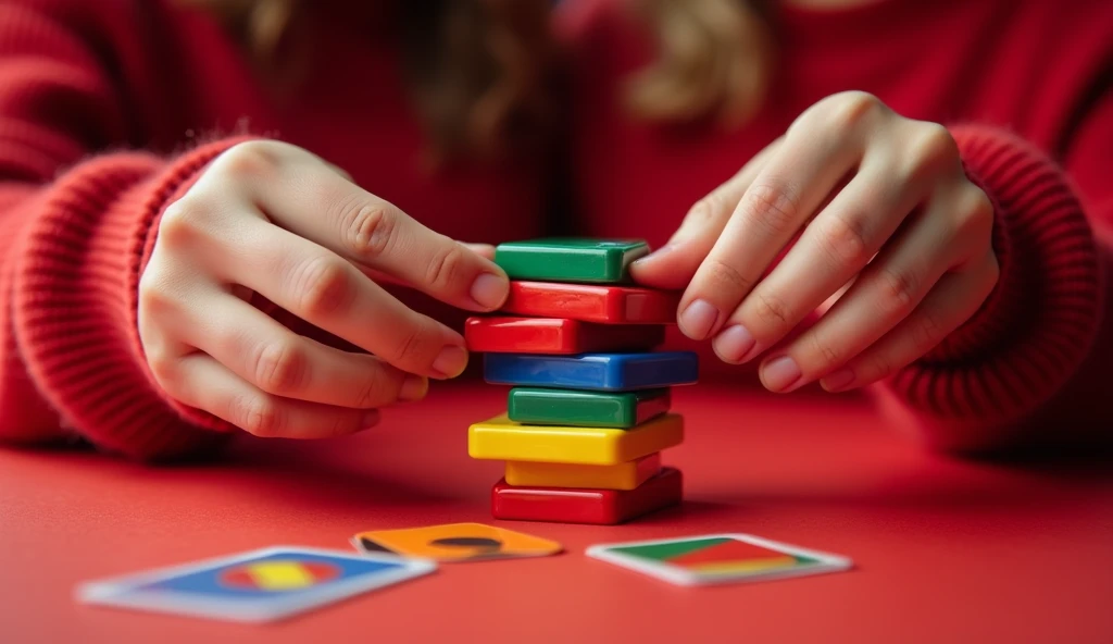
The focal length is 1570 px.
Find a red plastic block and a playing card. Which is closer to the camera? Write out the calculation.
Red plastic block: at (555, 335), depth ≈ 43.6 cm
Playing card: at (253, 583), depth ≈ 37.3 cm
Depths: 37.3 < 43.6
Closer: playing card
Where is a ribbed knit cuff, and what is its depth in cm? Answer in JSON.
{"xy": [1014, 311], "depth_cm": 51.1}
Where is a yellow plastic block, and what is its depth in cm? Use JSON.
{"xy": [572, 441], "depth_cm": 43.6}
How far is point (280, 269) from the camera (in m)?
0.438
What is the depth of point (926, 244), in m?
0.451
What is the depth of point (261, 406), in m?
0.455
